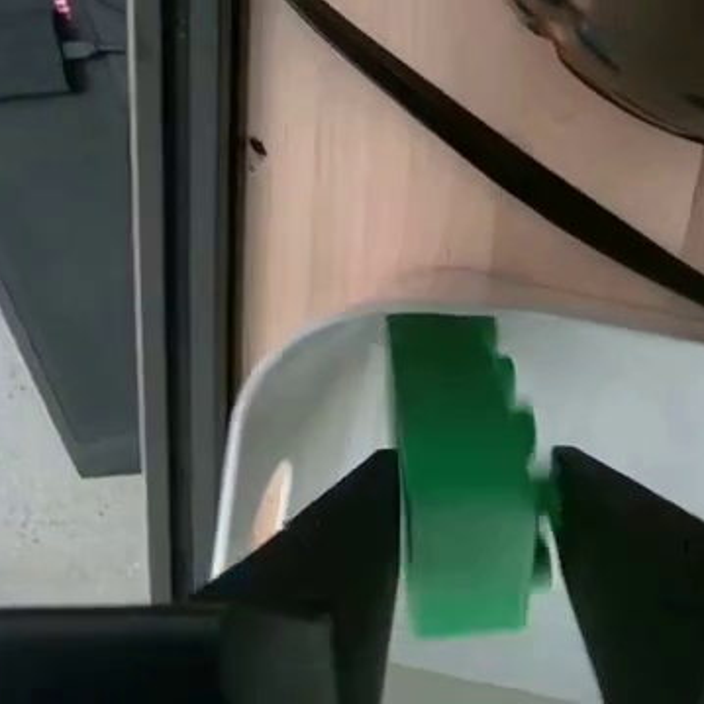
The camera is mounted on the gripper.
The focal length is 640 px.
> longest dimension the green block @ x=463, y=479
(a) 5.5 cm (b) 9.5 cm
(a)
